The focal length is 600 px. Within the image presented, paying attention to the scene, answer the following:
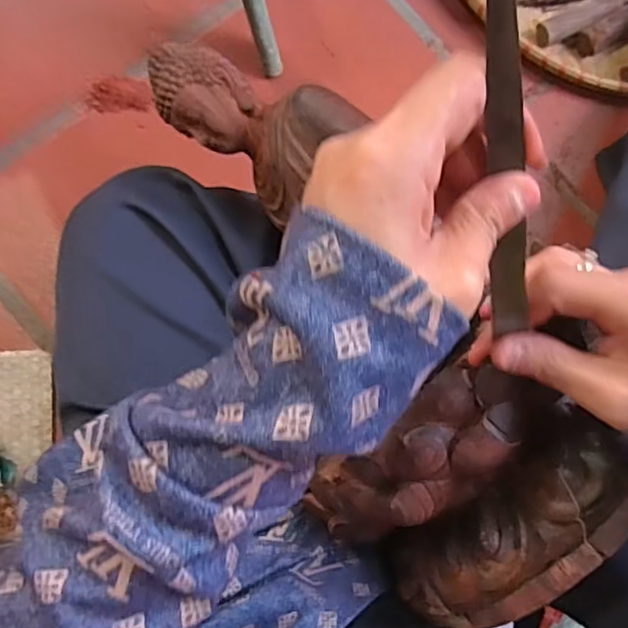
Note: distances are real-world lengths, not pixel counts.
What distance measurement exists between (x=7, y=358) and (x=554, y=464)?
0.517 metres

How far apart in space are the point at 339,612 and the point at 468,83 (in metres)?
0.277

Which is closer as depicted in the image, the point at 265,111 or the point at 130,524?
the point at 130,524

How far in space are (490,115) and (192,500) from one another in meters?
0.155

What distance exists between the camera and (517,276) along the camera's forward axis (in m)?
0.240

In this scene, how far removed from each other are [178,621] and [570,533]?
18.9 cm

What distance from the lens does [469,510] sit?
32.4 cm

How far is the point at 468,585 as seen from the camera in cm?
31.2

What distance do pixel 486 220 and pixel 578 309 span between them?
73 mm

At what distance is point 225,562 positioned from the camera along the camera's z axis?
226mm

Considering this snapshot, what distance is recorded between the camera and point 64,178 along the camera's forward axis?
0.658 meters

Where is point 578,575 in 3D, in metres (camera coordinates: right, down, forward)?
(0.132, 0.130, 0.277)

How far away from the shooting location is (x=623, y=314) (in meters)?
0.238

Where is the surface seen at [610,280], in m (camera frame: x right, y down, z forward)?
(0.124, -0.014, 0.239)

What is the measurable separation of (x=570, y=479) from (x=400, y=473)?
0.088 meters

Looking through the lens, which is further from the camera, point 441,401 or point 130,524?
point 441,401

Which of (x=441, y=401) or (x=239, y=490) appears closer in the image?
(x=239, y=490)

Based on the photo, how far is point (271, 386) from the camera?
0.622 ft

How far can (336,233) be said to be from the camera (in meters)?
0.178

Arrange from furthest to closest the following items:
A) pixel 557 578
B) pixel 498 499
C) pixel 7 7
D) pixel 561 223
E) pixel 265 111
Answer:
1. pixel 7 7
2. pixel 561 223
3. pixel 265 111
4. pixel 498 499
5. pixel 557 578

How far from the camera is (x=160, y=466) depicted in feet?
0.651

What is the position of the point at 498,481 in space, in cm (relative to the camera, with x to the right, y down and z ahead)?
(10.3, 9.4, 32.1)

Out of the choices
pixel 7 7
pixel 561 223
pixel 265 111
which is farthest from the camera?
pixel 7 7
